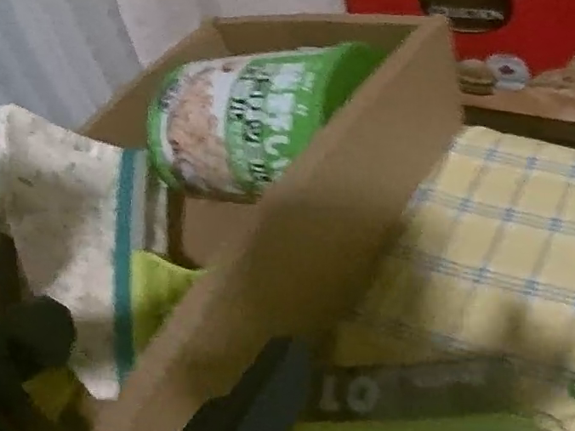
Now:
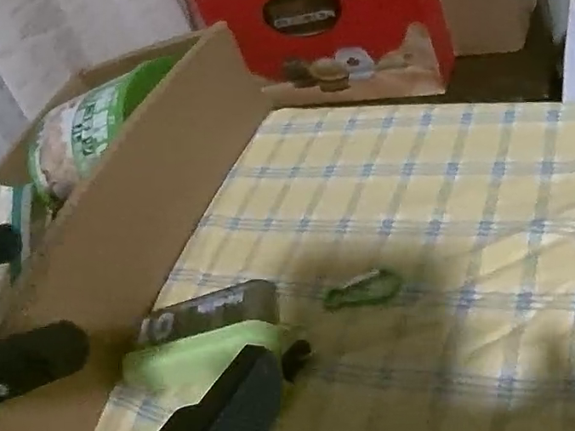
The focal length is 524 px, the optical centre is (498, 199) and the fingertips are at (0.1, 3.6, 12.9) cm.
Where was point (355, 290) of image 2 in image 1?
out of view
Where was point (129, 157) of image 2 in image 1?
[333, 171]
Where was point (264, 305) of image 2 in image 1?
[511, 392]
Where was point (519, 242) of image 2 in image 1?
out of view
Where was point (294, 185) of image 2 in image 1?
[511, 232]
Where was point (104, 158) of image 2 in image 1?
[301, 162]
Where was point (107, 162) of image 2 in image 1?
[309, 176]
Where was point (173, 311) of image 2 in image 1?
[375, 376]
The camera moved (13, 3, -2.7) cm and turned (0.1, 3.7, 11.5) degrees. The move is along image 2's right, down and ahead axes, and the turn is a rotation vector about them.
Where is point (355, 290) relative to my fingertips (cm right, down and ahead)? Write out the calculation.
Match in image 1: out of view, so can't triangulate
Depth: about 26.9 cm
Right of the camera: about -7.6 cm
Down from the camera: about 4.9 cm
From the fingertips = (right, down, depth) - fingertips = (-7.6, 4.9, 26.9) - (0.1, 3.6, 12.9) = (-7.7, 1.3, 14.0) cm
Is that point where the fingertips would close? no
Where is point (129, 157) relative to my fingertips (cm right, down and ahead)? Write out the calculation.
Match in image 1: (333, 171)
Lens distortion: too large to triangulate
Depth: about 26.2 cm
Right of the camera: about -22.6 cm
Down from the camera: about -2.6 cm
From the fingertips = (right, down, depth) - fingertips = (-22.6, -2.6, 26.2) - (0.1, 3.6, 12.9) = (-22.7, -6.2, 13.3) cm
Is that point where the fingertips would close? no
